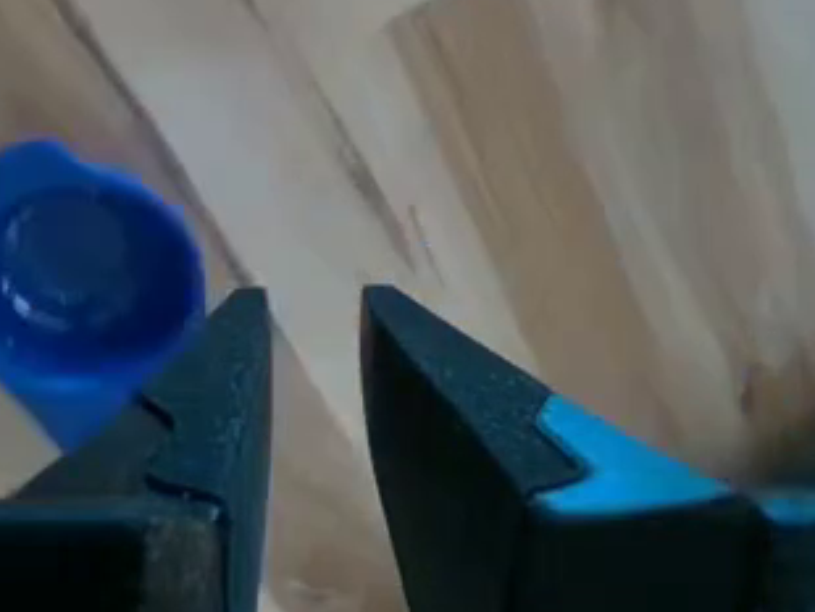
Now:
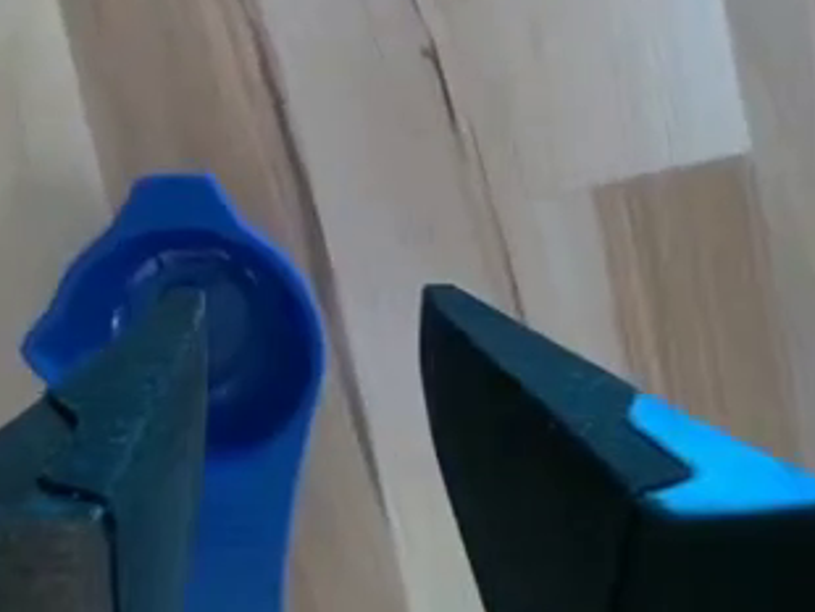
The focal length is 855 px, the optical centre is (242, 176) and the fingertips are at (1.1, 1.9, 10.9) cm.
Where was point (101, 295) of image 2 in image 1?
out of view
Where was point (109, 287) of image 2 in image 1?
out of view
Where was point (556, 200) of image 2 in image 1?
[360, 49]
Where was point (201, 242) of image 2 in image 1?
[61, 195]
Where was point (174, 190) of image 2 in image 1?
[24, 158]
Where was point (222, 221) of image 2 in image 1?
[81, 176]
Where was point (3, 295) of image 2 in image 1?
out of view
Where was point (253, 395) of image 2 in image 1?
[133, 312]
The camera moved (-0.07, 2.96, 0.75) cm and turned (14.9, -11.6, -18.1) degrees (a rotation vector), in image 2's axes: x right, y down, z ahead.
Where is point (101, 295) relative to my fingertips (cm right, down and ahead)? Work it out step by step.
Same point in image 1: out of view, so can't triangulate
Depth by eye: about 17.2 cm
Right of the camera = (x - centre x) * depth / focal length = (101 - 242) * 17.2 / 855 = -2.8 cm
Down from the camera = (y - centre y) * depth / focal length = (295 - 176) * 17.2 / 855 = 2.4 cm
Offset = (right, down, depth) - fingertips = (-2.8, 2.4, 17.2) - (1.1, 1.9, 10.9) = (-3.9, 0.5, 6.3) cm
Between the fingers? no
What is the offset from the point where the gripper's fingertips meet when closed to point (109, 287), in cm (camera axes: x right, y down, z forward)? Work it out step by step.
Same point in image 1: out of view, so can't triangulate
Depth by eye: about 17.1 cm
Right of the camera = (x - centre x) * depth / focal length = (109 - 242) * 17.1 / 855 = -2.7 cm
Down from the camera = (y - centre y) * depth / focal length = (287 - 176) * 17.1 / 855 = 2.2 cm
Offset = (right, down, depth) - fingertips = (-2.7, 2.2, 17.1) - (1.1, 1.9, 10.9) = (-3.8, 0.3, 6.2) cm
Between the fingers? no
